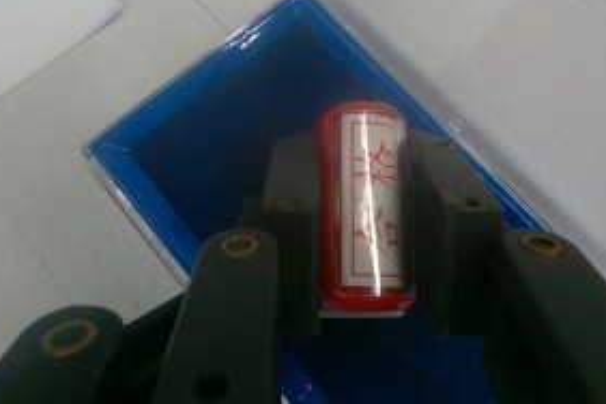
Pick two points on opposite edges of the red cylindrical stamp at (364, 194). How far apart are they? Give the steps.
Real size ≈ 4.1 cm
Edge pixels: (362, 101), (367, 312)
Size in pixels = √((367 - 362)² + (312 - 101)²) = 211 px
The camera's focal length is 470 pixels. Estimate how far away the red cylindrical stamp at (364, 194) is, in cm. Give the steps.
Depth = focal length × real size / size in pixels = 470 × 4.1 / 211 = 9.1 cm
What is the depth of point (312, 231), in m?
0.076
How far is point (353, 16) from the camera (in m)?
0.168
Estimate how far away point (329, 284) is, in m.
0.084
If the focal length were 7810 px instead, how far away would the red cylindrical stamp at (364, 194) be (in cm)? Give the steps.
Depth = focal length × real size / size in pixels = 7810 × 4.1 / 211 = 151.8 cm
